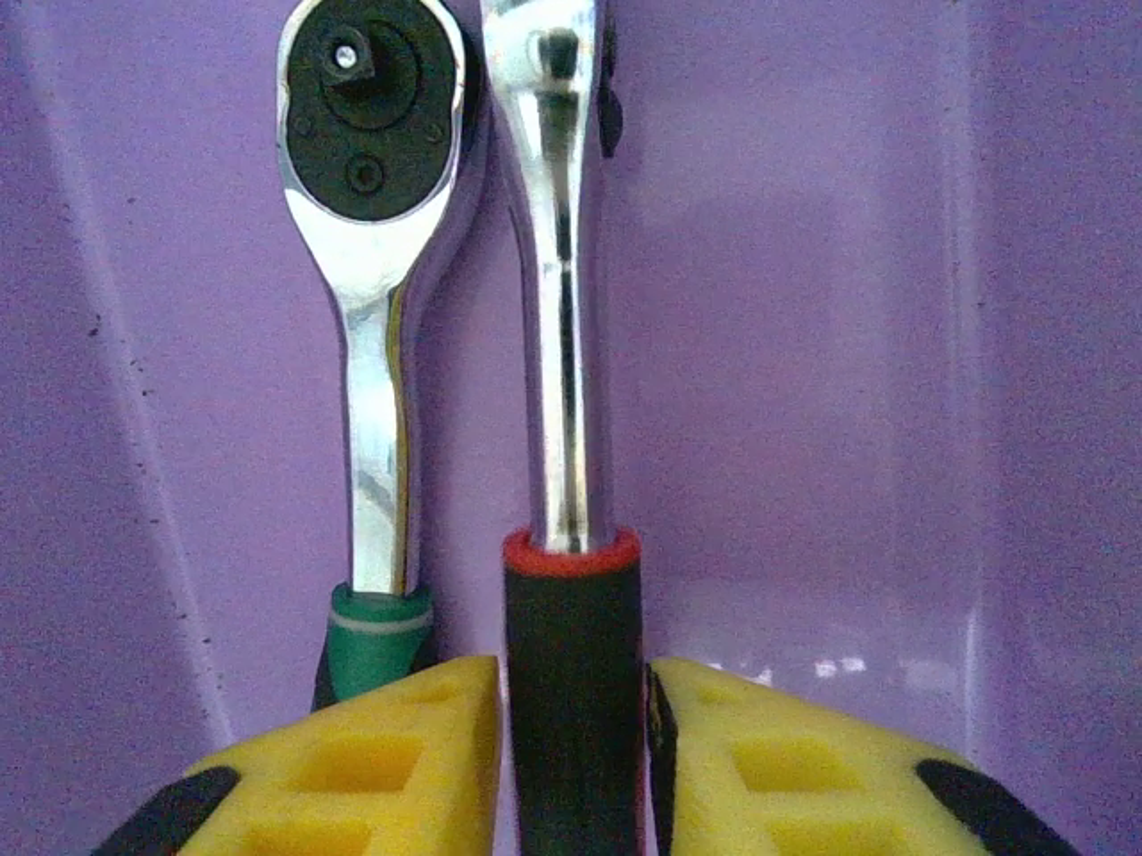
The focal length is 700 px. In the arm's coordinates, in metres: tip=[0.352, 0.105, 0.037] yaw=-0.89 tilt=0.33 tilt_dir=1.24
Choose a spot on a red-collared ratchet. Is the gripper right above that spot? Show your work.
Red-collared ratchet: at (568, 448)
Going straight down, the gripper lands at: (573, 694)
Gap right in the picture ≈ 0.001 m
Gap up in the picture ≈ 0.035 m
Picture right, in the arm's axes = (cos(yaw), sin(yaw)) = (cos(-0.89), sin(-0.89)) = (0.629, -0.777)
Picture up, in the arm's axes = (-sin(yaw), cos(yaw)) = (0.777, 0.629)
Move = gap right × picture right + gap up × picture up = 0.001 × (0.629, -0.777) + 0.035 × (0.777, 0.629) = (0.028, 0.021) m
Goal = tip + move = (0.352, 0.105) + (0.028, 0.021) = (0.380, 0.126) m
Distance to move = √(0.028² + 0.021²) = 0.035 m
Lined up (within 0.02 m)? 0.035 ≥ 0.02, so no
